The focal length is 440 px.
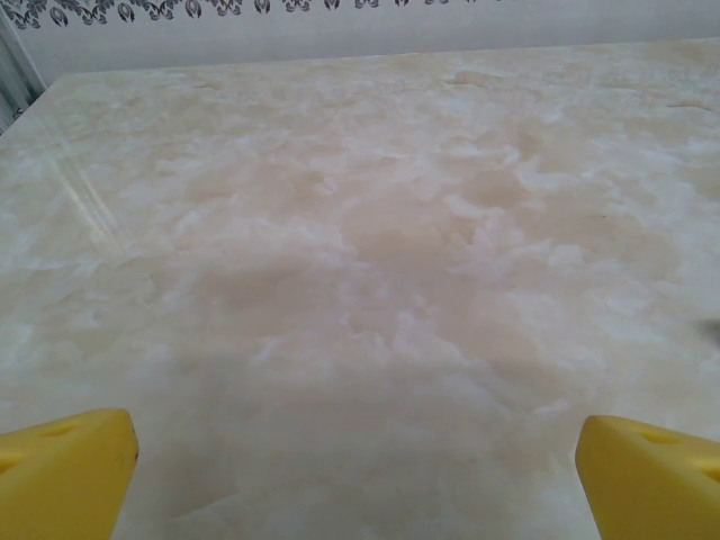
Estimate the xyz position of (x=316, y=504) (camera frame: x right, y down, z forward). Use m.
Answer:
(-0.012, 0.079, 0.151)

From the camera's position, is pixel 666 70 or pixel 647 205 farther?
pixel 666 70

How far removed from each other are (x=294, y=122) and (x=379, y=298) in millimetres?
177

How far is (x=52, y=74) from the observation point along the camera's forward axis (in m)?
0.420

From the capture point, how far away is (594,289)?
206mm

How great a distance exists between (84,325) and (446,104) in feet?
0.908

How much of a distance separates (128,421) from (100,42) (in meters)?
0.430

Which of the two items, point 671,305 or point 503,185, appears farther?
point 503,185

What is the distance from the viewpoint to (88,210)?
26.8cm

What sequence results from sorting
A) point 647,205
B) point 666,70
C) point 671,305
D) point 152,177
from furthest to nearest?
point 666,70, point 152,177, point 647,205, point 671,305

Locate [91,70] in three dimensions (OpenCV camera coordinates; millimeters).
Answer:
(-249, -194, 417)

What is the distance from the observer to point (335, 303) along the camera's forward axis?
0.686 feet

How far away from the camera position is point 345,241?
0.777ft

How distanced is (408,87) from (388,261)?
0.192 m

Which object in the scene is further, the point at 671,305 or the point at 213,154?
the point at 213,154

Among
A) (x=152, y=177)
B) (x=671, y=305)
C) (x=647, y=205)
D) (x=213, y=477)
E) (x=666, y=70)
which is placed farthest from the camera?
(x=666, y=70)

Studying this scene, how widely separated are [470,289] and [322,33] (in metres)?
0.301

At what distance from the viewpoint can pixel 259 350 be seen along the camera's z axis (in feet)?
0.637

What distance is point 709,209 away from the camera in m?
0.238

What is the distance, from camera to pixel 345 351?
0.627 feet

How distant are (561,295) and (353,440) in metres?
0.117

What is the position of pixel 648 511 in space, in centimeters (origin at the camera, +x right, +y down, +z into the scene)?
(4.8, 3.8, 7.1)

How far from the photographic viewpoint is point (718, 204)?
0.790ft
